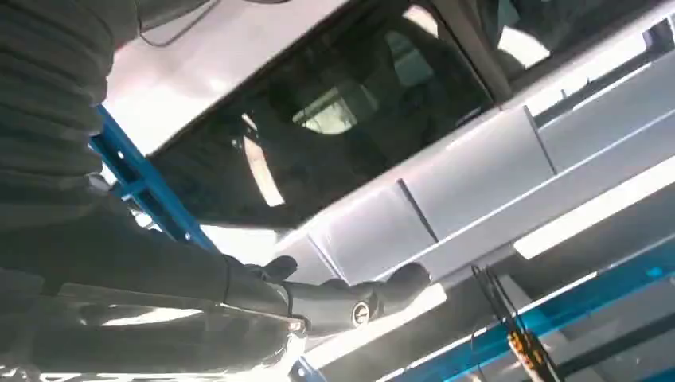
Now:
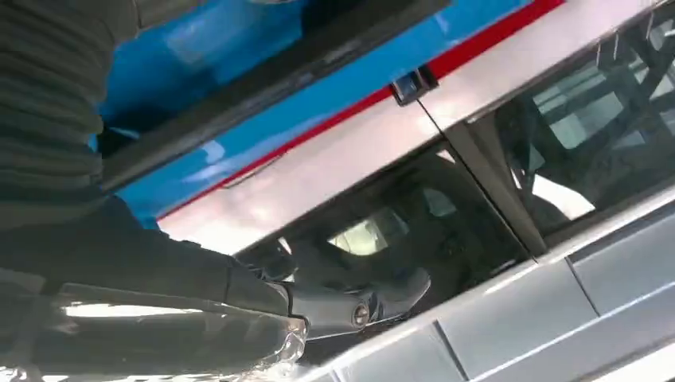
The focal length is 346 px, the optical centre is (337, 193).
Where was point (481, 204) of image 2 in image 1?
[448, 48]
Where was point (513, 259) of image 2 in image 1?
[477, 108]
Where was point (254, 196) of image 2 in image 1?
[196, 55]
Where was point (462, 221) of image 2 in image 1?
[428, 70]
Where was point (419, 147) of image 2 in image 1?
out of view
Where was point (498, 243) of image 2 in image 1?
[464, 93]
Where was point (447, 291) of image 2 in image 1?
[412, 147]
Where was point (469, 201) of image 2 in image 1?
[434, 46]
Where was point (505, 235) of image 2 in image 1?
[472, 84]
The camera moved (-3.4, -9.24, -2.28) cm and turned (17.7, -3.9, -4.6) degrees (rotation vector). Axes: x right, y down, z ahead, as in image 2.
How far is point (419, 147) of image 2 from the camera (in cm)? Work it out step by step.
Same point in image 1: out of view, so can't triangulate
Estimated depth ≈ 87.5 cm
